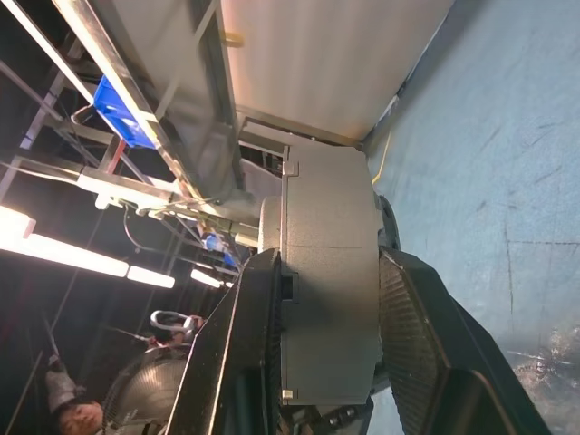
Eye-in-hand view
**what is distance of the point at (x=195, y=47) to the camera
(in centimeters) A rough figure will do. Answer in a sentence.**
Seen from the camera, the point at (x=195, y=47) lies at a depth of 65 cm.

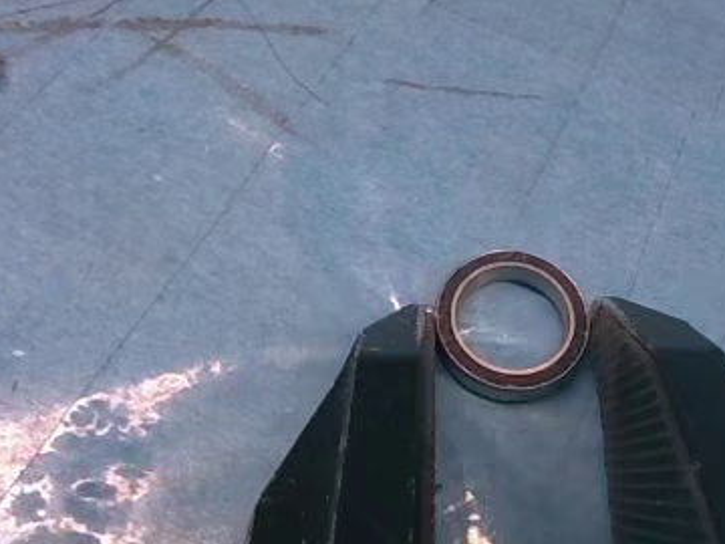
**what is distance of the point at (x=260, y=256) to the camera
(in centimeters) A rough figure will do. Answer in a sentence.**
Seen from the camera, the point at (x=260, y=256) lies at a depth of 11 cm.

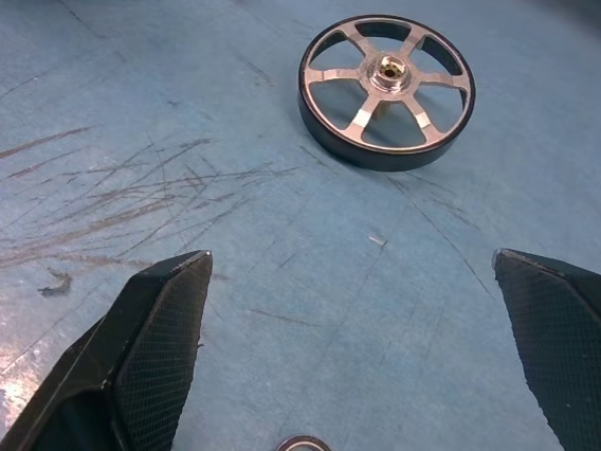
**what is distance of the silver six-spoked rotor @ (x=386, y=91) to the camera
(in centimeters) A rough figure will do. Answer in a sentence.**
Seen from the camera, the silver six-spoked rotor @ (x=386, y=91) lies at a depth of 19 cm.

